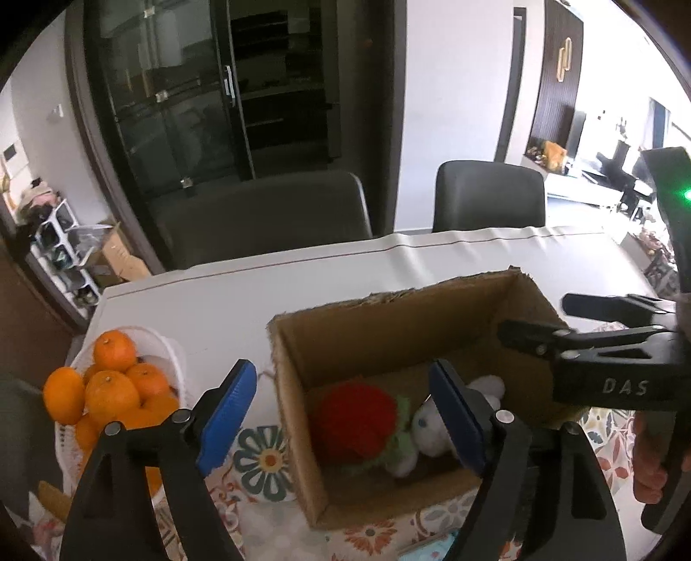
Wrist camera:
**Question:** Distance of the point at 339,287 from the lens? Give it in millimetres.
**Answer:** Roughly 408 mm.

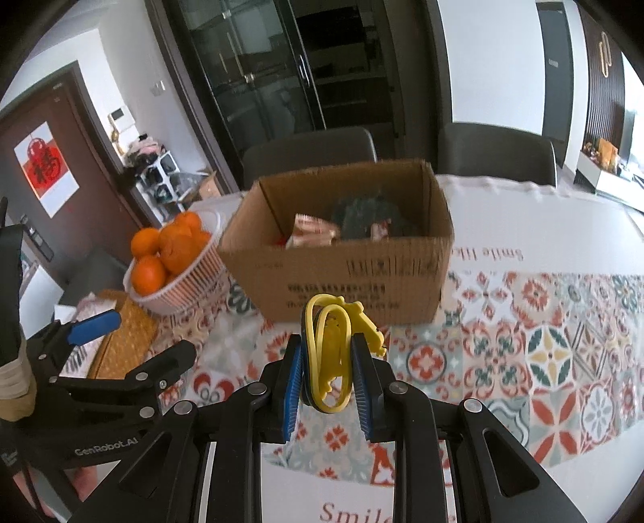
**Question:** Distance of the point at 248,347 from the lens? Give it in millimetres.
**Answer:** Roughly 336 mm.

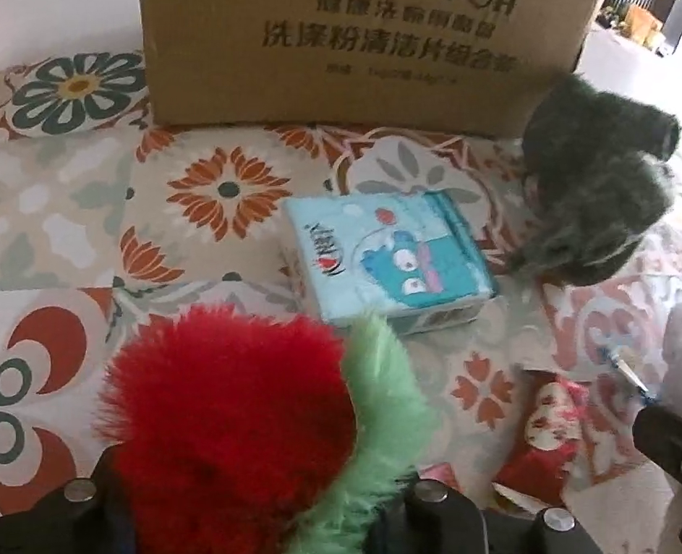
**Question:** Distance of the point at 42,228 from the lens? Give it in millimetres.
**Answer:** Roughly 161 mm.

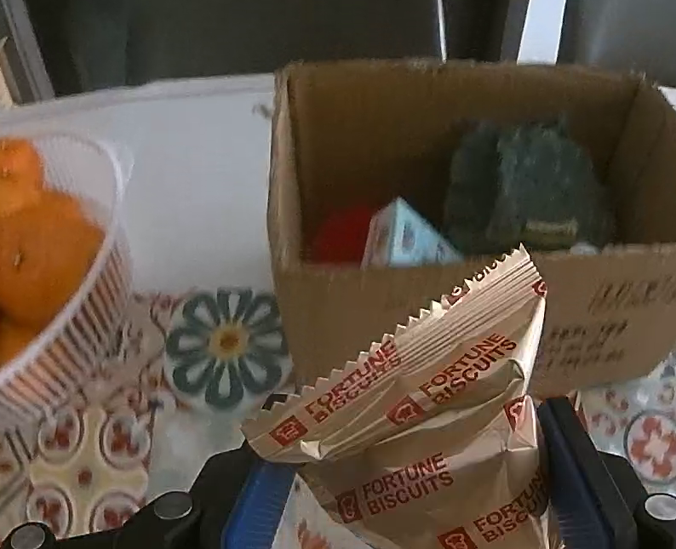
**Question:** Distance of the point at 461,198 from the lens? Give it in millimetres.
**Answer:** Roughly 308 mm.

